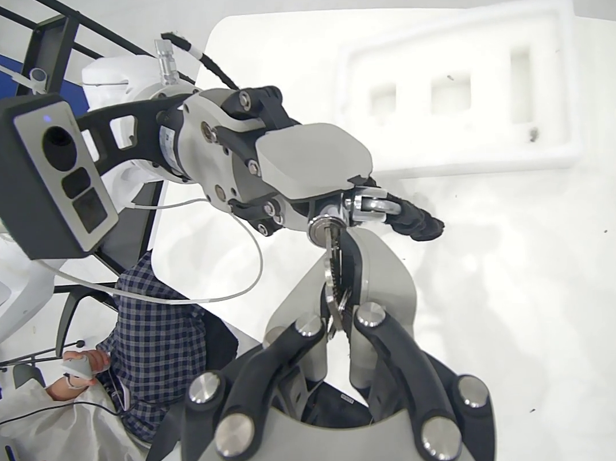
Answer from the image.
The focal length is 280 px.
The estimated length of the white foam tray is 31 centimetres.
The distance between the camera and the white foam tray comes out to 35 centimetres.
